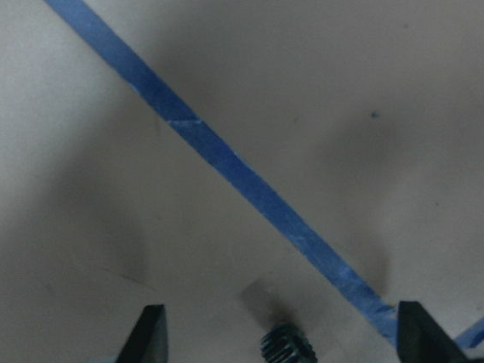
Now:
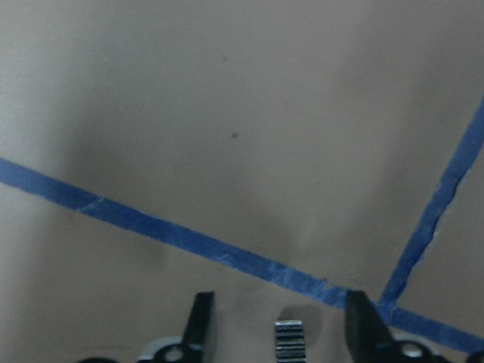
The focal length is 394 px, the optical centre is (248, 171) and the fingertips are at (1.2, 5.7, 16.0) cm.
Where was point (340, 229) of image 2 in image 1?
[434, 264]
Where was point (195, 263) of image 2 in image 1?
[265, 231]
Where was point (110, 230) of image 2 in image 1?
[191, 158]
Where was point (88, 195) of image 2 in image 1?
[187, 110]
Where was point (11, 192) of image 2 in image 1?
[105, 71]
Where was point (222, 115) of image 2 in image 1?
[373, 87]
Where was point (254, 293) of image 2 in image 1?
[311, 289]
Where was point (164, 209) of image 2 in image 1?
[260, 161]
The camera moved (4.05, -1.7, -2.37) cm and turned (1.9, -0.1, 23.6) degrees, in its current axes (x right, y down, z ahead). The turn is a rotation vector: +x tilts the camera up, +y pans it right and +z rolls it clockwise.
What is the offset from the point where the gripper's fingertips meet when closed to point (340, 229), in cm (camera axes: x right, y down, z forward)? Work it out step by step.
In image 1: (434, 264)
Lens distortion: small
With the camera's turn undone = (434, 264) rotated by (-1.9, 0.1, -23.6) degrees = (460, 194)
Shift in x = 460 - 340 = 120 px
Pixels from centre = 460 - 248 = 212 px
Depth = (focal length * move right - pixels from centre * move ahead) / shift = (394 * 4.05 - 212 * (-2.37)) / 120 = (1595.7 - (-502.44)) / 120 = 2098.14 / 120 = 17.5 cm
Right of the camera = (x - centre x) * depth / focal length = (340 - 248) * 17.5 / 394 = 4.1 cm
Down from the camera = (y - centre y) * depth / focal length = (229 - 171) * 17.5 / 394 = 2.6 cm
From the fingertips = (right, down, depth) - fingertips = (4.1, 2.6, 17.5) - (1.2, 5.7, 16.0) = (2.9, -3.1, 1.5) cm
Is that point where the fingertips would close? no
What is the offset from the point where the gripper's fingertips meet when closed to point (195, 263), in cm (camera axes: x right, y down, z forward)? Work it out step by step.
In image 1: (265, 231)
Lens distortion: small
With the camera's turn undone = (265, 231) rotated by (-1.9, 0.1, -23.6) degrees = (291, 232)
Shift in x = 291 - 195 = 96 px
Pixels from centre = 291 - 248 = 43 px
Depth = (focal length * move right - pixels from centre * move ahead) / shift = (394 * 4.05 - 43 * (-2.37)) / 96 = (1595.7 - (-101.91)) / 96 = 1697.61 / 96 = 17.7 cm
Right of the camera = (x - centre x) * depth / focal length = (195 - 248) * 17.7 / 394 = -2.4 cm
Down from the camera = (y - centre y) * depth / focal length = (263 - 171) * 17.7 / 394 = 4.1 cm
From the fingertips = (right, down, depth) - fingertips = (-2.4, 4.1, 17.7) - (1.2, 5.7, 16.0) = (-3.6, -1.6, 1.7) cm
Is that point where the fingertips would close? no
